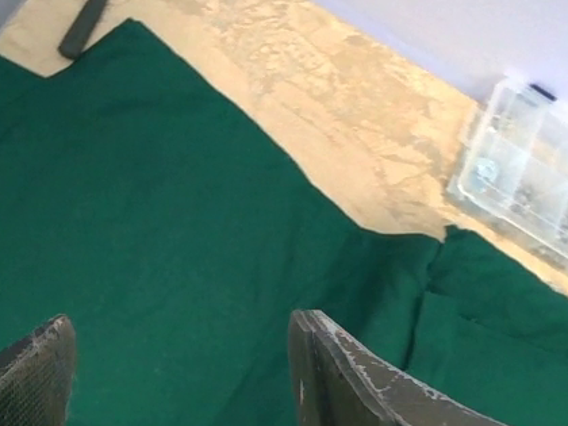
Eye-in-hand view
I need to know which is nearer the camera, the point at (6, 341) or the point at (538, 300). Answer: Comparing the point at (6, 341) and the point at (538, 300), the smaller distance from the camera belongs to the point at (6, 341).
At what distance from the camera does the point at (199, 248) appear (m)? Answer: The point at (199, 248) sits 0.48 m from the camera.
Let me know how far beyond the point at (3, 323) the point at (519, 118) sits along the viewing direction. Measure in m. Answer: Relative to the point at (3, 323), the point at (519, 118) is further back by 0.17 m.
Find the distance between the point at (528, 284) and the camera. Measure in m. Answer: Along the camera's viewing axis, the point at (528, 284) is 0.49 m out.
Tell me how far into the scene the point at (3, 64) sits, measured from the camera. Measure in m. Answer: Measured from the camera, the point at (3, 64) is 0.47 m away.
